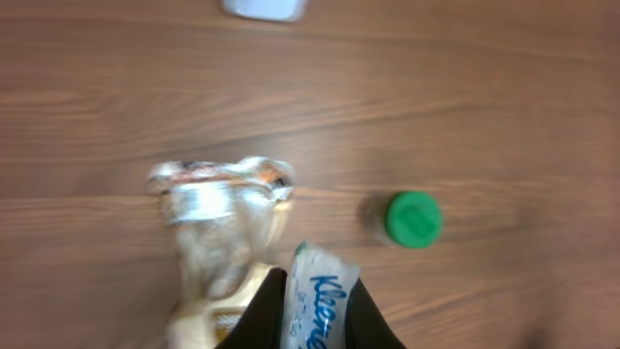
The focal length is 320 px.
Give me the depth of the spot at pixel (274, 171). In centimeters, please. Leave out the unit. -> 36.4
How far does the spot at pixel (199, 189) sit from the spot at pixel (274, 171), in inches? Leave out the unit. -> 3.3
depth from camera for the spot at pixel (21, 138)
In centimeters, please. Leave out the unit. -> 33.9
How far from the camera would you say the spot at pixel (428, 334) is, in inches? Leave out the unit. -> 17.2
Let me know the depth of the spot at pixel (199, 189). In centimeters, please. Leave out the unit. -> 33.3
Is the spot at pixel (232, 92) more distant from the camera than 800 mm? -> no
